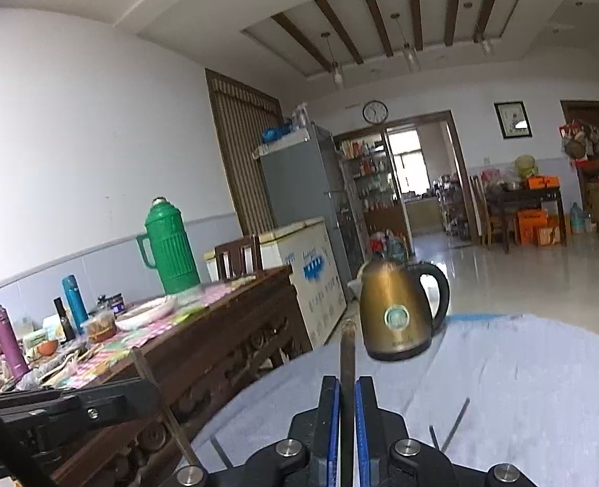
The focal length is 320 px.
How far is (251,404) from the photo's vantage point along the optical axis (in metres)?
0.61

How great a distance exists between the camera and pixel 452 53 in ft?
11.07

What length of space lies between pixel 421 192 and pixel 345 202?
1.79m

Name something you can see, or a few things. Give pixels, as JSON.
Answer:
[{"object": "thin dark utensil", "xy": [347, 351]}]

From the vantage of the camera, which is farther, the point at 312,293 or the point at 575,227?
the point at 575,227

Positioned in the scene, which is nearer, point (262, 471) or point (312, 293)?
point (262, 471)

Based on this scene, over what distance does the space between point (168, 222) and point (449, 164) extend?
4442mm

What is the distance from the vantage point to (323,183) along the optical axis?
9.933ft

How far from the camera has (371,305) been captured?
64.7 centimetres

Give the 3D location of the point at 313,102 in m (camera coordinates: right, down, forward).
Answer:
(0.145, -2.187, 4.608)

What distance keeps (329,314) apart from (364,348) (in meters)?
1.76

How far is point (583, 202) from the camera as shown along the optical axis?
329.2 centimetres

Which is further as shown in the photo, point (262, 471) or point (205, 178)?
point (205, 178)

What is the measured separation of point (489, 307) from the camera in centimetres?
203.3

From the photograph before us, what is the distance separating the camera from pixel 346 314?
2810 millimetres

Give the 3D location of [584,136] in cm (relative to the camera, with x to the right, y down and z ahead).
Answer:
(397.1, -184.6, 307.9)

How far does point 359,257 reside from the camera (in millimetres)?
3537

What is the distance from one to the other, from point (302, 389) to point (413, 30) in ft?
12.33
